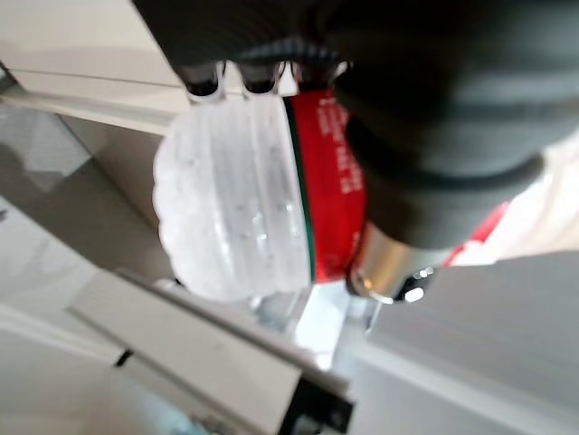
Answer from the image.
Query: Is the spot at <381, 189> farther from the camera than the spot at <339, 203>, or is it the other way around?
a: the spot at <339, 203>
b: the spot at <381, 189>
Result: a: the spot at <339, 203>
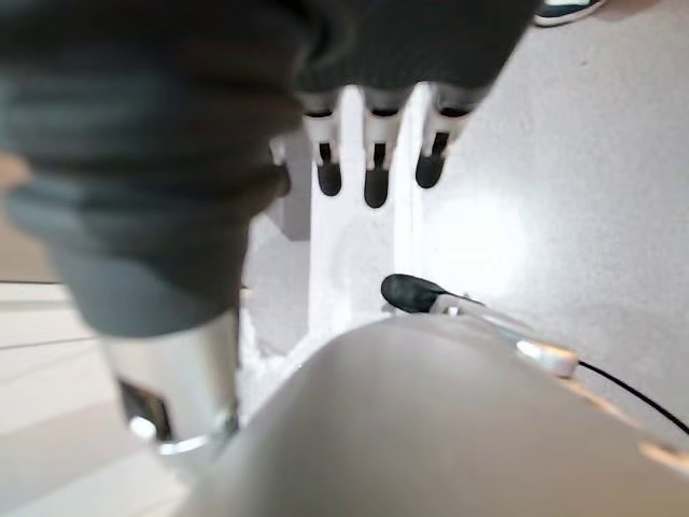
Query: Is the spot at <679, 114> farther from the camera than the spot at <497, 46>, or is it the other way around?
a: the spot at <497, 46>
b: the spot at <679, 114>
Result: b: the spot at <679, 114>
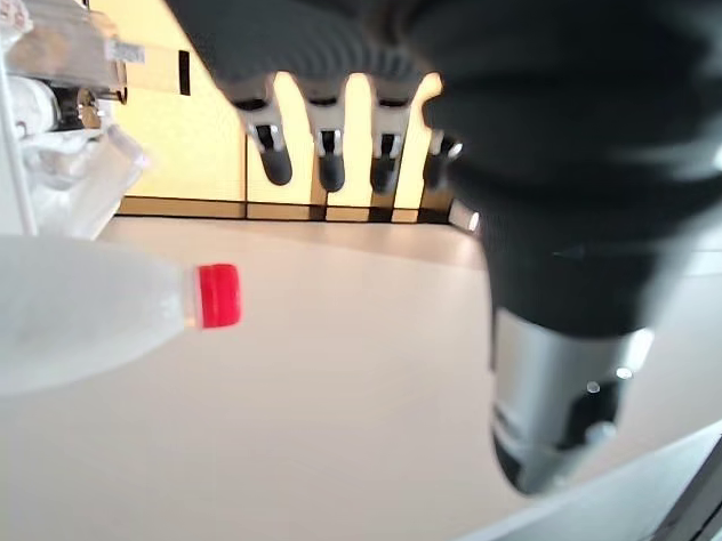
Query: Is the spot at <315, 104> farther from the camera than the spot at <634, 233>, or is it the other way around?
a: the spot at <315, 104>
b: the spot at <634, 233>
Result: a: the spot at <315, 104>
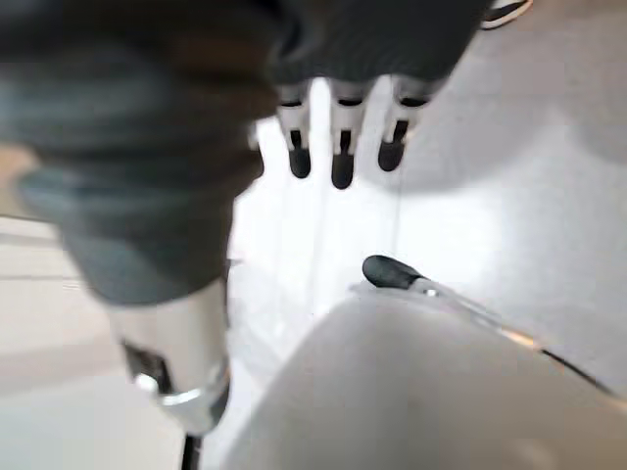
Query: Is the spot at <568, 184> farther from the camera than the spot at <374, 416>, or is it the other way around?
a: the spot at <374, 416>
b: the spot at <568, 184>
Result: b: the spot at <568, 184>
